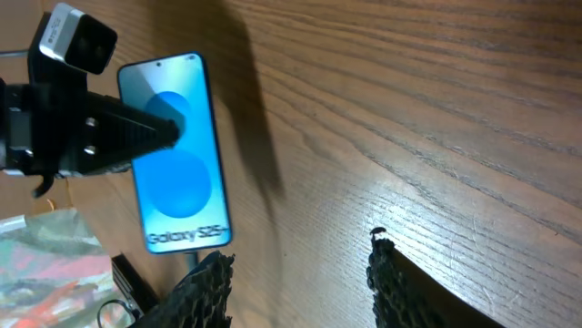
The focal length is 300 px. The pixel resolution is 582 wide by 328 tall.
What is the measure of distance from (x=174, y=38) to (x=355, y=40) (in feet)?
0.733

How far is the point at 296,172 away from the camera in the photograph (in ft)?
0.797

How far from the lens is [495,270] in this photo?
0.161 m

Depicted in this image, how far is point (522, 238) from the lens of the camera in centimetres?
15.0

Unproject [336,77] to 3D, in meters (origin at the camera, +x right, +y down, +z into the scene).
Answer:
(0.033, -0.058, 0.202)

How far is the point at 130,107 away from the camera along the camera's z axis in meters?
0.229

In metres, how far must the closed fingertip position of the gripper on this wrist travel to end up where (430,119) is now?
0.124

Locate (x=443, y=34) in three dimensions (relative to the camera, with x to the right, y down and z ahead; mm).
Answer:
(82, -68, 155)

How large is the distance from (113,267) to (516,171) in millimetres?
688

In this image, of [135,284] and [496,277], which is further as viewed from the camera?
[135,284]

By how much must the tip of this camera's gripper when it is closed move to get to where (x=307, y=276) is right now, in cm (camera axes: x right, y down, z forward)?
(1.7, 6.5, 16.3)

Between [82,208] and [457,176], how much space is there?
857 mm

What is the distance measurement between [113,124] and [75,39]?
7.0 cm

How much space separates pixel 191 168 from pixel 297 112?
0.095 meters

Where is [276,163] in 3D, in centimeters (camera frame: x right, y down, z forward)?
(-1.0, 0.1, 25.5)

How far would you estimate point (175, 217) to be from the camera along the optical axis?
0.781 ft

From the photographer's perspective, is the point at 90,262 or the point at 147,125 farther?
the point at 90,262

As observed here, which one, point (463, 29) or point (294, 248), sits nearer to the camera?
point (463, 29)

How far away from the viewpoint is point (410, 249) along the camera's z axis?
19.1 centimetres

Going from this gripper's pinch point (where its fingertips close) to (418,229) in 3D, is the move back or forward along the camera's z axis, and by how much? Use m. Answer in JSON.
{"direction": "forward", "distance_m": 0.090}

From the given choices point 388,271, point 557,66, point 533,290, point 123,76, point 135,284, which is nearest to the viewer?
point 388,271

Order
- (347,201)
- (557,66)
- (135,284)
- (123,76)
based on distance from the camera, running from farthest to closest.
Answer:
(135,284)
(123,76)
(347,201)
(557,66)

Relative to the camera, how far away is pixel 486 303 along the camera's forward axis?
167mm

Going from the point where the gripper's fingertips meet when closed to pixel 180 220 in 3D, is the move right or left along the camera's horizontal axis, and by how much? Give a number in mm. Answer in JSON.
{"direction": "left", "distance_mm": 87}

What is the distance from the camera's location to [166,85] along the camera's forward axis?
0.773ft

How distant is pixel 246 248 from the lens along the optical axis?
31.0 cm

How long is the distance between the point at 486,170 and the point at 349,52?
107 millimetres
